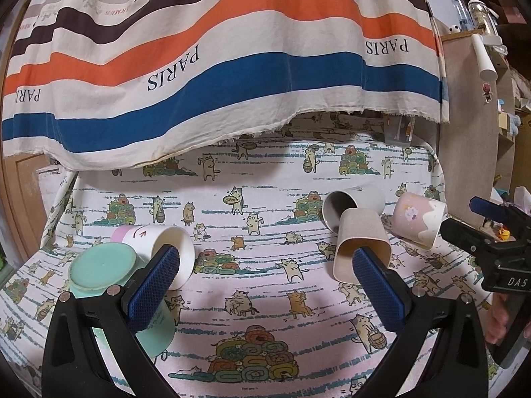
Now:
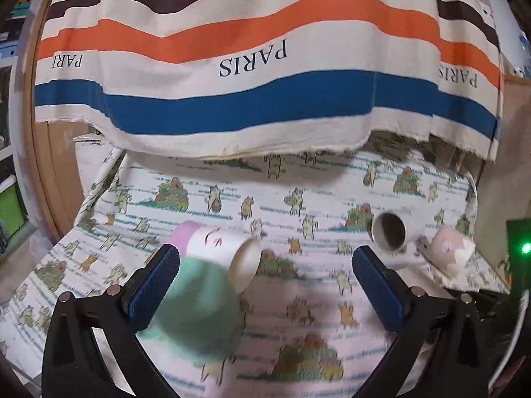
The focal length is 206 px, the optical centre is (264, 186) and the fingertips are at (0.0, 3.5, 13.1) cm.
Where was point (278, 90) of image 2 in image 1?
[192, 88]
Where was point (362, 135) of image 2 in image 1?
[280, 114]
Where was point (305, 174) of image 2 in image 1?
[240, 170]
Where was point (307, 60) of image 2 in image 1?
[216, 56]
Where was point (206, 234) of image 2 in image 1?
[136, 230]
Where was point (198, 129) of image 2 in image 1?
[132, 139]
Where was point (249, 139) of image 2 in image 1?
[172, 139]
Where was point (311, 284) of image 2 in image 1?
[254, 275]
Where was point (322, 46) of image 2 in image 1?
[227, 41]
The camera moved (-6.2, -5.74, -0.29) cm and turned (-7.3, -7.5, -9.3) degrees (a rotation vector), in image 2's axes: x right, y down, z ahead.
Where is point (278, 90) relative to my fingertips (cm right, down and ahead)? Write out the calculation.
Same point in image 1: (192, 88)
Lens distortion: too large to triangulate
Estimated depth ≈ 25.2 cm
Right of the camera ≈ 1.8 cm
Down from the camera ≈ -12.8 cm
Offset = (right, down, depth) - fingertips = (1.8, -12.8, 25.2) - (0.0, 3.5, 13.1) = (1.8, -16.3, 12.1) cm
If I closed now, would that point be between the fingertips? no
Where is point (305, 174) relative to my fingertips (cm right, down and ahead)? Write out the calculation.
Same point in image 1: (240, 170)
Lens distortion: small
With the camera's turn undone = (240, 170) rotated by (7.3, 7.5, 9.3) degrees = (272, 142)
Parallax in x = 272 - 305 = -33 px
Pixels from centre = 272 - 264 = 8 px
Depth = (focal length * move right - pixels from centre * move ahead) / parallax = (206 * (-6.2) - 8 * (-0.29)) / (-33) = (-1277.2 - (-2.32)) / (-33) = -1274.88 / (-33) = 38.6 cm
Right of the camera = (x - centre x) * depth / focal length = (305 - 264) * 38.6 / 206 = 7.7 cm
Down from the camera = (y - centre y) * depth / focal length = (174 - 186) * 38.6 / 206 = -2.2 cm
Offset = (right, down, depth) - fingertips = (7.7, -2.2, 38.6) - (0.0, 3.5, 13.1) = (7.7, -5.7, 25.5) cm
If I closed now, would that point be between the fingertips? no
